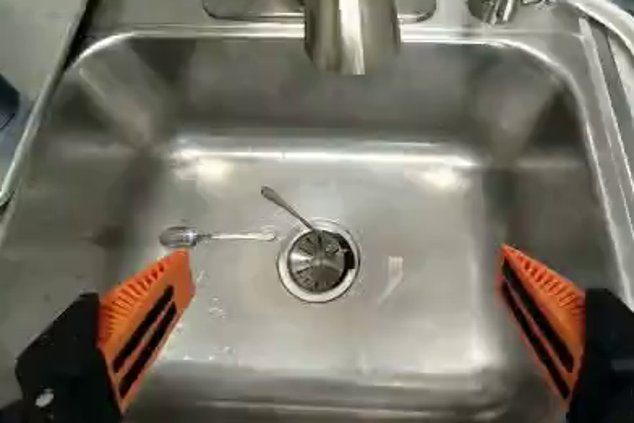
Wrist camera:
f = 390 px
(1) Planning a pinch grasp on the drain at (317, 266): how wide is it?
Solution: My estimate is 10.4cm.
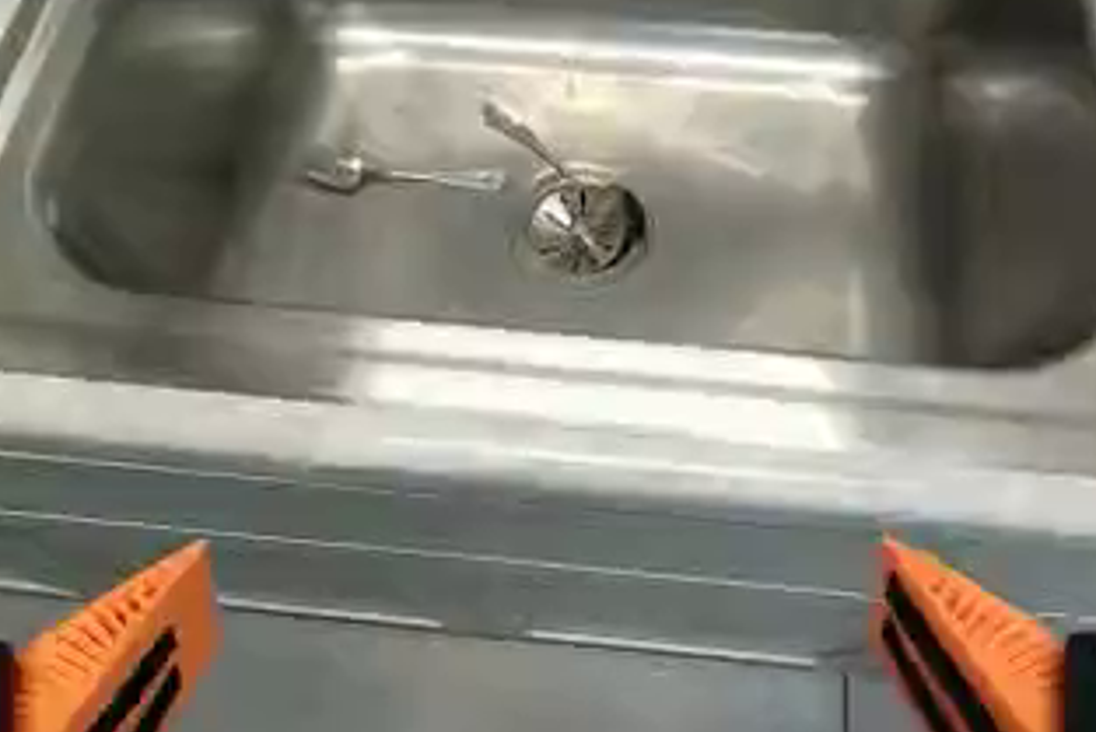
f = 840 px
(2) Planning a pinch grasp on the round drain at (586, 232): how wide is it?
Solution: My estimate is 8.3cm.
